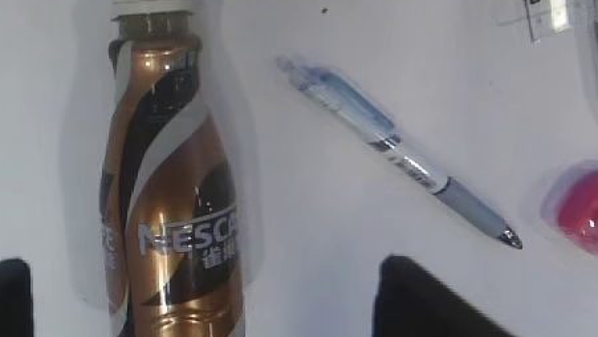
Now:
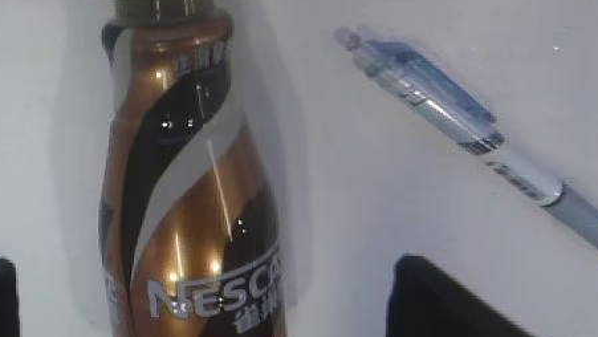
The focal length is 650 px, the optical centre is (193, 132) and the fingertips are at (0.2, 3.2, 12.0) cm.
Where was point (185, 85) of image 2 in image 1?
[168, 79]
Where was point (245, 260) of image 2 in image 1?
[211, 210]
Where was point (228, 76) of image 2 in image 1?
[198, 78]
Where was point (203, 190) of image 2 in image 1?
[180, 156]
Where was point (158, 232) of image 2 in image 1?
[147, 187]
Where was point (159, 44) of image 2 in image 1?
[150, 51]
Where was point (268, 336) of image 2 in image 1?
[227, 277]
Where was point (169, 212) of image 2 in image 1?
[155, 172]
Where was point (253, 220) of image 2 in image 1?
[217, 184]
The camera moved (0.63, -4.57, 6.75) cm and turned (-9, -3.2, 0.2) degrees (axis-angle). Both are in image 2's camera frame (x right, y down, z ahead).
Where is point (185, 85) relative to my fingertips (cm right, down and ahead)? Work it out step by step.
Match in image 1: (168, 79)
Lens distortion: small
With the camera's turn undone = (168, 79) rotated by (9, 3.2, -0.2) degrees = (204, -26)
Parallax in y = -26 - 85 = -111 px
Pixels from centre = -26 - 132 = -158 px
Depth = (focal length * move down - pixels from centre * move ahead) / parallax = (650 * (-4.57) - (-158) * 6.75) / (-111) = (-2970.5 - (-1066.5)) / (-111) = -1904 / (-111) = 17.2 cm
Right of the camera = (x - centre x) * depth / focal length = (185 - 193) * 17.2 / 650 = -0.2 cm
Down from the camera = (y - centre y) * depth / focal length = (85 - 132) * 17.2 / 650 = -1.2 cm
Offset = (right, down, depth) - fingertips = (-0.2, -1.2, 17.2) - (0.2, 3.2, 12.0) = (-0.4, -4.4, 5.2) cm
Is that point where the fingertips would close? no
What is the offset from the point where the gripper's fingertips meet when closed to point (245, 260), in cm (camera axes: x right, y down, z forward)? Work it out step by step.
Match in image 1: (211, 210)
Lens distortion: small
With the camera's turn undone = (211, 210) rotated by (9, 3.2, -0.2) degrees = (247, 107)
Parallax in y = 107 - 260 = -153 px
Pixels from centre = 107 - 132 = -25 px
Depth = (focal length * move down - pixels from centre * move ahead) / parallax = (650 * (-4.57) - (-25) * 6.75) / (-153) = (-2970.5 - (-168.75)) / (-153) = -2801.75 / (-153) = 18.3 cm
Right of the camera = (x - centre x) * depth / focal length = (245 - 193) * 18.3 / 650 = 1.5 cm
Down from the camera = (y - centre y) * depth / focal length = (260 - 132) * 18.3 / 650 = 3.6 cm
Offset = (right, down, depth) - fingertips = (1.5, 3.6, 18.3) - (0.2, 3.2, 12.0) = (1.3, 0.4, 6.3) cm
Is that point where the fingertips would close? no
